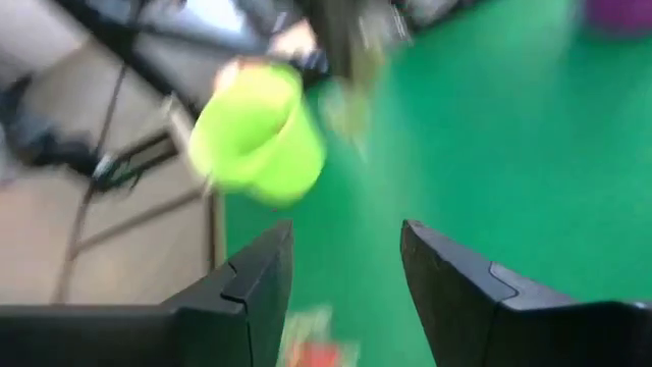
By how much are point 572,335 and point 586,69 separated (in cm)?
44.4

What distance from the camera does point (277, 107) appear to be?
0.45m

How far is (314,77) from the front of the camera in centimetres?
53.4

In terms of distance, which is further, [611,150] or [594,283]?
[611,150]

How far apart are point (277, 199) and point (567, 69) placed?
0.38 meters

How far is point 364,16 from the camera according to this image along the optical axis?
0.494 ft

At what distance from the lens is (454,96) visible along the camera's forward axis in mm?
425

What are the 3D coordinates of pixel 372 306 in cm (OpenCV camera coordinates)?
(4.8, 12.6, 33.6)

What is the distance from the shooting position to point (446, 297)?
7.6 cm

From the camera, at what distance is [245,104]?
445 mm

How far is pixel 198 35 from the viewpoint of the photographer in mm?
448

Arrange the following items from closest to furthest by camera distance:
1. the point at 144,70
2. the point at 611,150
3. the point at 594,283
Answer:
the point at 594,283 < the point at 611,150 < the point at 144,70

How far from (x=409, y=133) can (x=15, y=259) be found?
112.67 inches

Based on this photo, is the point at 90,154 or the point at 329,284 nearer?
the point at 329,284

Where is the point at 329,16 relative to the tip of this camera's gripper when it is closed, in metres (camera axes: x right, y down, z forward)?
(-0.008, -0.092, 0.037)

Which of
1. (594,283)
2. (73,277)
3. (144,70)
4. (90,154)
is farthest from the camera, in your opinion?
(73,277)

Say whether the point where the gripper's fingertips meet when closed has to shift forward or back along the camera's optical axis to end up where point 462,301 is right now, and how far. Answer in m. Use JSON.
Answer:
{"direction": "back", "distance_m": 0.040}

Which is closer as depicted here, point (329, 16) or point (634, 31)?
point (329, 16)

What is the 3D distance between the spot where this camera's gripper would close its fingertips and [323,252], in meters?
0.29

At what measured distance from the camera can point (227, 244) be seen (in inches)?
17.86

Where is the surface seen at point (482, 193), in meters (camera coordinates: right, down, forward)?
(0.166, 0.011, 0.349)

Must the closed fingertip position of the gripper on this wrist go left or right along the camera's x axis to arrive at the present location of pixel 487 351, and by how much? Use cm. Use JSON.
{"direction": "right", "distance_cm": 2.0}

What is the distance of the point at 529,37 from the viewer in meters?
0.42

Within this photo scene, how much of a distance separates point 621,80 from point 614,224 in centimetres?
16.9

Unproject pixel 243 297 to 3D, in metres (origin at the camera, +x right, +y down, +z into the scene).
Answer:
(-0.015, 0.021, 0.060)

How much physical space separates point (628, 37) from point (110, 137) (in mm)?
2943

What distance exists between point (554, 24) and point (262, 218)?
1.483 ft
